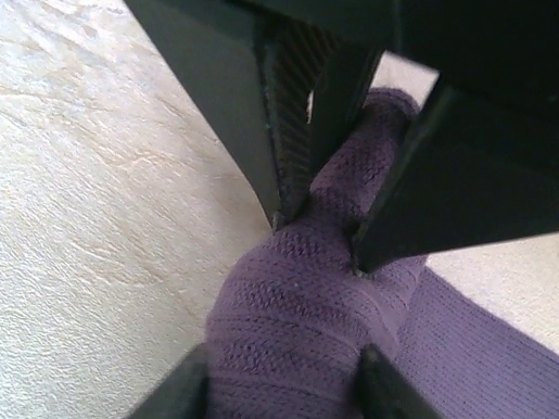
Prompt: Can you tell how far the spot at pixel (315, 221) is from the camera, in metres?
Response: 0.09 metres from the camera.

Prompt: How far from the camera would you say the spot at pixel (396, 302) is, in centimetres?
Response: It's about 9 centimetres away.

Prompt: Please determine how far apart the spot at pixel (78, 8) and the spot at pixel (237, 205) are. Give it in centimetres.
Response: 9 centimetres or so.

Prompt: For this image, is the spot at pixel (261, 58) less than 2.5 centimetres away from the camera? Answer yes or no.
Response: No.

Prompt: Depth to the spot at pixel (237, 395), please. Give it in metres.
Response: Somewhere near 0.07 metres.

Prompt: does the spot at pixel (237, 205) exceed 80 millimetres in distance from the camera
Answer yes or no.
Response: Yes.

